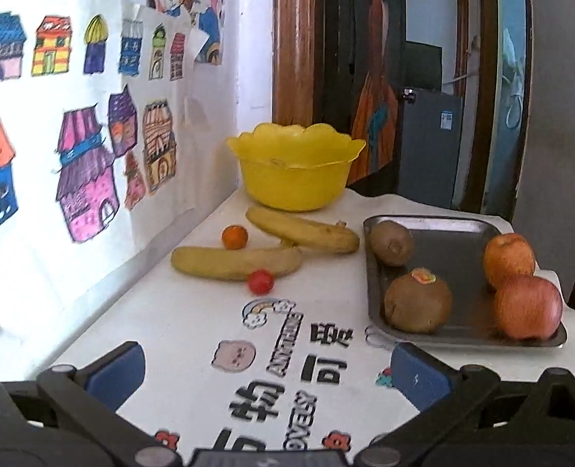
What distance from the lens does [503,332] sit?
0.291 meters

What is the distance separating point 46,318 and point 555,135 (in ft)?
5.273

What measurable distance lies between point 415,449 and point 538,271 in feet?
1.580

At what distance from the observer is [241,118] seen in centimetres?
69.8

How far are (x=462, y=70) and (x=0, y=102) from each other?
2.572 m

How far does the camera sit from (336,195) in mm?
597

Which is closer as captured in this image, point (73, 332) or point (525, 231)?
point (73, 332)

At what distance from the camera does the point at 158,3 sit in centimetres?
35.7

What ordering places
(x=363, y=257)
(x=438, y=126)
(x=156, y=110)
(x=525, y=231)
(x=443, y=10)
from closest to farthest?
(x=156, y=110)
(x=363, y=257)
(x=525, y=231)
(x=438, y=126)
(x=443, y=10)

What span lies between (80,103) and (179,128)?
198 millimetres

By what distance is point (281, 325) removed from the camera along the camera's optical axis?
32.4 centimetres

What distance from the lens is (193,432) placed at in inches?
8.27

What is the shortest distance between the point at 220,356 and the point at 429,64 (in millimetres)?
2361

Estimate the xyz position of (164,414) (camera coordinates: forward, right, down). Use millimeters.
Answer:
(221, -79, 117)

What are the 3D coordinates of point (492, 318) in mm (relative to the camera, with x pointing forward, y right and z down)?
(331, 201, 80)

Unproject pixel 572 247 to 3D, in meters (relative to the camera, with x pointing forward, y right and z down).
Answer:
(1.034, 0.958, 0.034)

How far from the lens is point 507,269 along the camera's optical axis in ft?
1.144

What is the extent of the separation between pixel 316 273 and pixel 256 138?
0.331 meters

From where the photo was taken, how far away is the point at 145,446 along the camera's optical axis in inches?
2.30

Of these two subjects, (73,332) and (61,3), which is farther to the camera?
(73,332)

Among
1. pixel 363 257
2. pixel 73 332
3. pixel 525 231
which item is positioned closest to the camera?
pixel 73 332

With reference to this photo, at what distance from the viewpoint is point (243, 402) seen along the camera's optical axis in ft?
0.783

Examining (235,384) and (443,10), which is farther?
(443,10)
